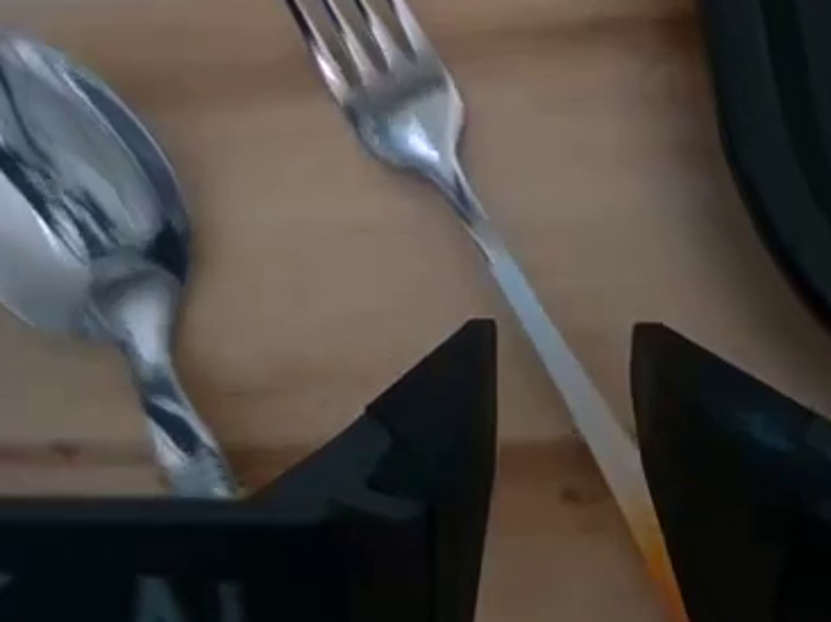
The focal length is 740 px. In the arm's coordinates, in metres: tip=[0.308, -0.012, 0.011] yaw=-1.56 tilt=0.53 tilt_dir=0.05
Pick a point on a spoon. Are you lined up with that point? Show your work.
Spoon: pixel (60, 205)
Spot straight below the gripper: (564, 361)
Gap right in the picture ≈ -0.093 m
Gap up in the picture ≈ 0.028 m
Picture right, in the arm's axes = (cos(yaw), sin(yaw)) = (cos(-1.56), sin(-1.56)) = (0.011, -1.000)
Picture up, in the arm's axes = (-sin(yaw), cos(yaw)) = (1.000, 0.011)
Move = gap right × picture right + gap up × picture up = -0.093 × (0.011, -1.000) + 0.028 × (1.000, 0.011) = (0.027, 0.093) m
Goal = tip + move = (0.308, -0.012) + (0.027, 0.093) = (0.335, 0.081) m
Distance to move = √(0.027² + 0.093²) = 0.097 m
Lined up (within 0.02 m)? 0.097 ≥ 0.02, so no
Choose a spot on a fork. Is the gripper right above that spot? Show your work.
Fork: pixel (387, 66)
Spot straight below the gripper: (564, 361)
Gap right in the picture ≈ -0.034 m
Gap up in the picture ≈ 0.057 m
Picture right, in the arm's axes = (cos(yaw), sin(yaw)) = (cos(-1.56), sin(-1.56)) = (0.011, -1.000)
Picture up, in the arm's axes = (-sin(yaw), cos(yaw)) = (1.000, 0.011)
Move = gap right × picture right + gap up × picture up = -0.034 × (0.011, -1.000) + 0.057 × (1.000, 0.011) = (0.057, 0.035) m
Goal = tip + move = (0.308, -0.012) + (0.057, 0.035) = (0.365, 0.023) m
Distance to move = √(0.057² + 0.035²) = 0.067 m
Lined up (within 0.02 m)? 0.067 ≥ 0.02, so no
